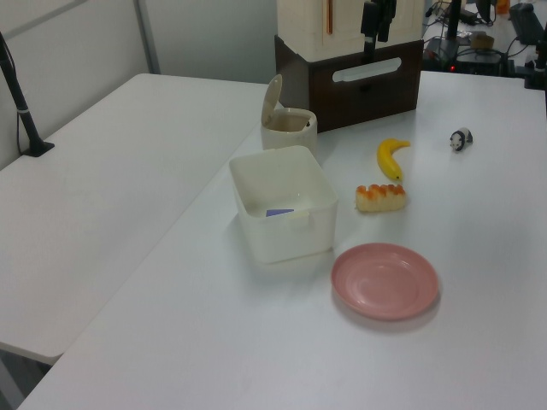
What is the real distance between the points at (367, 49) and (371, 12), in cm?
7.9
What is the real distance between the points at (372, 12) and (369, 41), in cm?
6.2
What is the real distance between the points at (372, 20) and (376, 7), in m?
0.026
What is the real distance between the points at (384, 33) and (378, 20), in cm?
9.6
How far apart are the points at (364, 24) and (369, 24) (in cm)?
3.0
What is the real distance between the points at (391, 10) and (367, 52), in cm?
10.1
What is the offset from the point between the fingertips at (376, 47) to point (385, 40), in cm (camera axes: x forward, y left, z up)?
2.8, -2.4, 2.3
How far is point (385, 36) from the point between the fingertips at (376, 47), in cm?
4.5
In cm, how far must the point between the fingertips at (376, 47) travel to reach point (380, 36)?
4.5
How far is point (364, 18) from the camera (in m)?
1.022
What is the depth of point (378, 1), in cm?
102.5
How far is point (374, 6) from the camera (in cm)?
100.4
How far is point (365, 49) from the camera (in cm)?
106.9
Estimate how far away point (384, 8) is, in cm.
104.3
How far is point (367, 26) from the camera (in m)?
1.050
